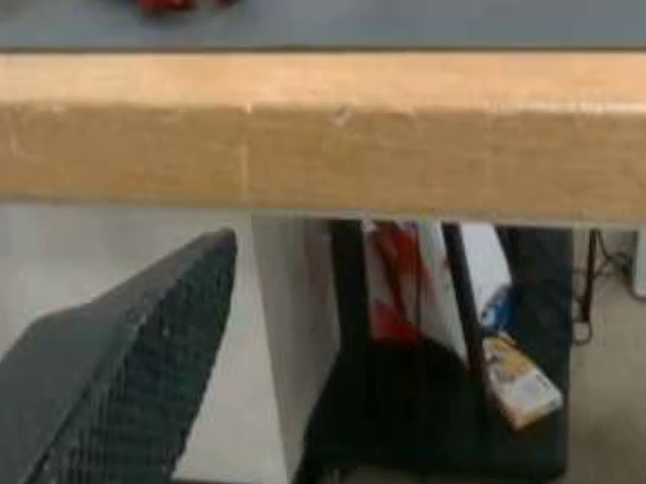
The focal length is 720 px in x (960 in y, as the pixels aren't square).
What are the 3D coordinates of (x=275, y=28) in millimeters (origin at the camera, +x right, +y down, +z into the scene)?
(-13, -46, 211)

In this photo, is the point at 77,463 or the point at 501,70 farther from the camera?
the point at 501,70

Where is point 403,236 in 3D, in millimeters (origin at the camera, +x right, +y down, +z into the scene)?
(125, -6, 1095)

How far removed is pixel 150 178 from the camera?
0.585 ft

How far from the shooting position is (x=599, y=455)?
1.129 metres

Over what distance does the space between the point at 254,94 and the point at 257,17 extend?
0.064m

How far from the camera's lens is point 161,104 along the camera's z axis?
17.3 cm

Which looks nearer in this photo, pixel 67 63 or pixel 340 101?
pixel 340 101

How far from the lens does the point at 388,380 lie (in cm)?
123.3

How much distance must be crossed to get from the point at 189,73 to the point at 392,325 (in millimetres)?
1136

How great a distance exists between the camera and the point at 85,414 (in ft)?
0.260

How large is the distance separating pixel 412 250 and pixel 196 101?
949 mm

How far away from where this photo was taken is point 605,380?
1.265 meters

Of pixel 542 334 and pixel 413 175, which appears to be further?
pixel 542 334

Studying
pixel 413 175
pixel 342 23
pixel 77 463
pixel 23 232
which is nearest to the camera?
pixel 77 463

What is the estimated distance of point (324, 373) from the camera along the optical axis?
4.128 ft

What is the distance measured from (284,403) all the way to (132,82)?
3.066 feet

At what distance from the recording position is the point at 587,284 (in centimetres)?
142.3

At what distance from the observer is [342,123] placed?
0.157 metres

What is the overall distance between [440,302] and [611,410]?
0.367 metres

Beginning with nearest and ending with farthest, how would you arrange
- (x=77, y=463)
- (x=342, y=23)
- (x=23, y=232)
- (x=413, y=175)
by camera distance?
(x=77, y=463)
(x=413, y=175)
(x=342, y=23)
(x=23, y=232)

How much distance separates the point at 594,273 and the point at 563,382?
0.343 meters

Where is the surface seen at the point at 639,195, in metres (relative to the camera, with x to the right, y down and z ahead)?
(0.064, -0.007, 0.137)
